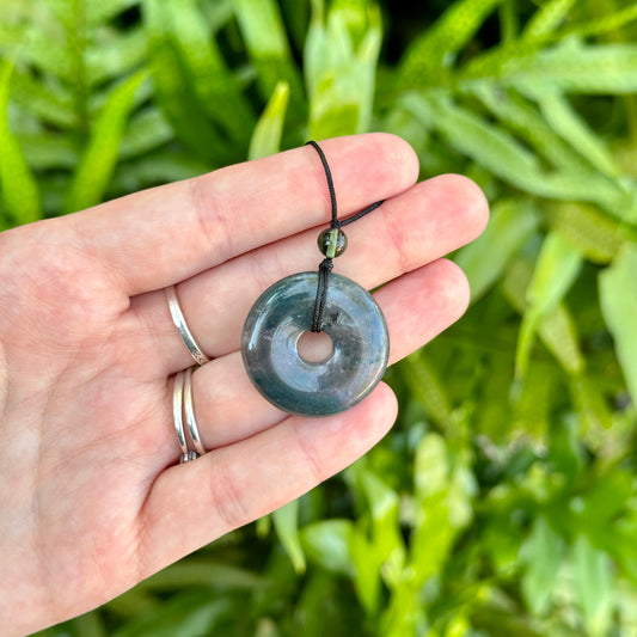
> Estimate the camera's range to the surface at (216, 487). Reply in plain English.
Depth: 0.201 metres.
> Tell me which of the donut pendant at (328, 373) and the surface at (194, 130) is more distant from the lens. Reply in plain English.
Farther: the surface at (194, 130)
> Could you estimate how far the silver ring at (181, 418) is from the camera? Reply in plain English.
0.207 metres.
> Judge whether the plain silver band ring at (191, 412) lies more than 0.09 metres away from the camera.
Yes.
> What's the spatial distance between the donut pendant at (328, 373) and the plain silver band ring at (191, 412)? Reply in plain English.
My estimate is 0.030 metres.
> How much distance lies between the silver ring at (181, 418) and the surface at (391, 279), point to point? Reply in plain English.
About 0.053 metres apart.
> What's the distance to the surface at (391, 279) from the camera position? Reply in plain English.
Looks like 0.215 metres.
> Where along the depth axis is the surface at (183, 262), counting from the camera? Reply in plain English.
I'd estimate 0.207 metres.
